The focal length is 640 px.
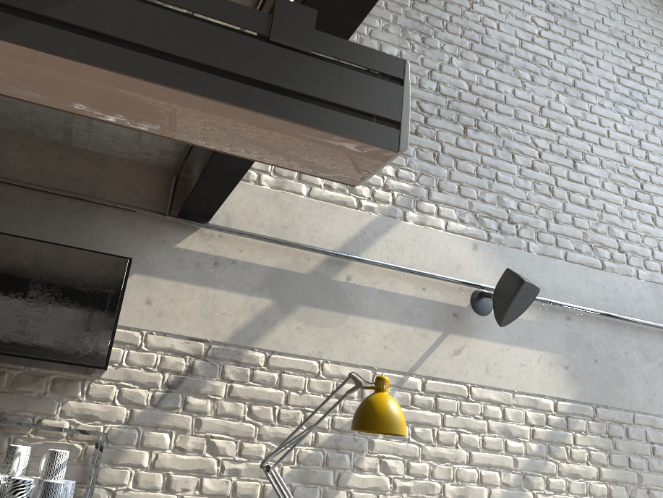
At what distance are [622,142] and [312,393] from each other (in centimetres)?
273

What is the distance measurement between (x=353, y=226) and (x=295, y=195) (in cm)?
34

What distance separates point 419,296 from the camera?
132 inches

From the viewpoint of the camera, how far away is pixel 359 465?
302 cm

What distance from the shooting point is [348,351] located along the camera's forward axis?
123 inches

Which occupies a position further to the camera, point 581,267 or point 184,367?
point 581,267

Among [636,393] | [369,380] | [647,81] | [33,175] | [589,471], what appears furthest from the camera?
[647,81]

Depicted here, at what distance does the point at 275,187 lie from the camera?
3.19 m

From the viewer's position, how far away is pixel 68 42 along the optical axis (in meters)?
0.58

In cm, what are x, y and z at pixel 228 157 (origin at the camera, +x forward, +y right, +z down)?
(227, -37, -33)

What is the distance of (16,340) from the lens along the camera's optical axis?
7.38 feet

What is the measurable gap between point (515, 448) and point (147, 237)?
83.2 inches

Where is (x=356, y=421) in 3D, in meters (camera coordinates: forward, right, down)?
(2.32, 0.09, 0.61)

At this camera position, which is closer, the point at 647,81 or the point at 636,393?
the point at 636,393

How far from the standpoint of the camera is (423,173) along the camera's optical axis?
355 cm

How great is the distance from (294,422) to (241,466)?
0.97ft

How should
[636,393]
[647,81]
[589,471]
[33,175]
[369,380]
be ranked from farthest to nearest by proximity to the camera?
[647,81], [636,393], [589,471], [369,380], [33,175]

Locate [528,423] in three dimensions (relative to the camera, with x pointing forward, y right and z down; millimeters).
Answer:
(3418, 1025, 898)

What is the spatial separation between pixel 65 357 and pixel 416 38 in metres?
2.65

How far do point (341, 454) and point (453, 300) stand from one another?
3.26ft

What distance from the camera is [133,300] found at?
2.80m

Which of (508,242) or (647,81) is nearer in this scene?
(508,242)

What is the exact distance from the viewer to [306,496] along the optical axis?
9.49ft
